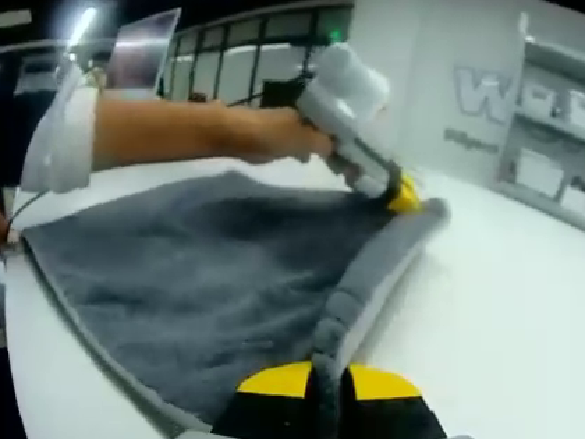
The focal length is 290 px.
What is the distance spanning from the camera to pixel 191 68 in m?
5.18

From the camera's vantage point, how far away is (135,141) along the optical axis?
23.1 cm

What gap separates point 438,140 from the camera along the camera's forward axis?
2.45 meters

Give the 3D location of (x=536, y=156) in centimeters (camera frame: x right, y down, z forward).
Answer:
(179.5, -49.3, 160.8)

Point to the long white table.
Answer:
[553, 343]

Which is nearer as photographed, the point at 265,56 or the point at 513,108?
the point at 513,108

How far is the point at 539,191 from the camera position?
5.449 feet

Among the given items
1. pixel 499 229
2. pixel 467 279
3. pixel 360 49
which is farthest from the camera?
pixel 360 49

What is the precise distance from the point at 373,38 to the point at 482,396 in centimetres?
302.7

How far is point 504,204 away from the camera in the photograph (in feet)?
2.45

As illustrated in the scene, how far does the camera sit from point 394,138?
261.3 cm

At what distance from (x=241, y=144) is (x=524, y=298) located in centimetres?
35.4

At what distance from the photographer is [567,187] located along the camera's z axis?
149.3 cm

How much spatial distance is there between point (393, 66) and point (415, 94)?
0.34 meters

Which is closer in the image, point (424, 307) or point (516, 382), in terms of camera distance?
point (516, 382)

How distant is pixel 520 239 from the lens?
0.46m

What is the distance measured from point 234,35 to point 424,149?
153.62 inches

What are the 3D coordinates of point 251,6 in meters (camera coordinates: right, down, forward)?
(-0.750, -3.444, 3.853)

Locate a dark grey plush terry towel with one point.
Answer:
(205, 287)
